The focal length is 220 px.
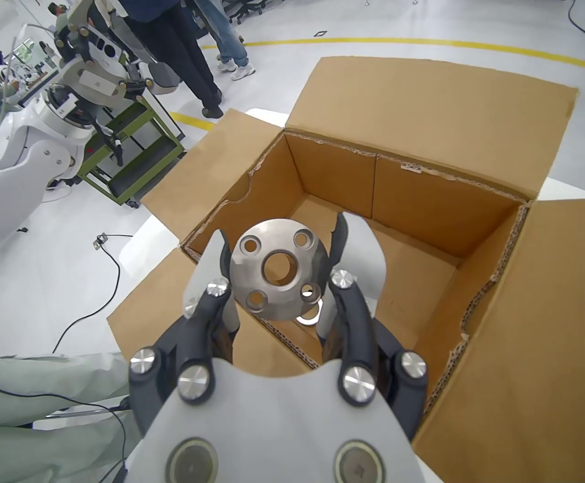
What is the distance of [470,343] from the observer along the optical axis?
15.2 cm

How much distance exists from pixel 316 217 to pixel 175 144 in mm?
1632

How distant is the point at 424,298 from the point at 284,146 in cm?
30.9

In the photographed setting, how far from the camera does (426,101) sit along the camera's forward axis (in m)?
0.233

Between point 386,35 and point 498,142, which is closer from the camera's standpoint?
point 498,142

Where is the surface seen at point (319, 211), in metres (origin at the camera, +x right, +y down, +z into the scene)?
(0.065, -0.042, 0.422)

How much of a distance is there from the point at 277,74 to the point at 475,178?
2.389m

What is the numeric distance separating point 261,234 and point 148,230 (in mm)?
565

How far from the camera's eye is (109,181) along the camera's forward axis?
5.308ft

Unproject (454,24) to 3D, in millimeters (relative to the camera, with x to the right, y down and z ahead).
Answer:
(1481, -1821, 1658)

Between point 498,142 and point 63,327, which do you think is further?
point 63,327

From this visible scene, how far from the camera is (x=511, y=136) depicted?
0.188 meters

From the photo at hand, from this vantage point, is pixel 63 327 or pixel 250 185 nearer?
pixel 250 185

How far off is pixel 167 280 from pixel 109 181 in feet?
6.135

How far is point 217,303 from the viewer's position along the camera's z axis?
0.081 m

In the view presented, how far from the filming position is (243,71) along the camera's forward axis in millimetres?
2175

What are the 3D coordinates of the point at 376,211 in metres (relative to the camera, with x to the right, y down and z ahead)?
(0.150, -0.036, 0.355)

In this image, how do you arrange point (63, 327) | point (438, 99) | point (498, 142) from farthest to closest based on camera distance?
point (63, 327)
point (438, 99)
point (498, 142)

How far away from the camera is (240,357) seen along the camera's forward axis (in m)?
0.196

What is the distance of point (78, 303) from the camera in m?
1.338

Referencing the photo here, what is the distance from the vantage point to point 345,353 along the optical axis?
66 mm

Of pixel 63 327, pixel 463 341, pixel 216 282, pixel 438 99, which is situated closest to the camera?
pixel 216 282

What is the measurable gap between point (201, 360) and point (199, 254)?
251 mm
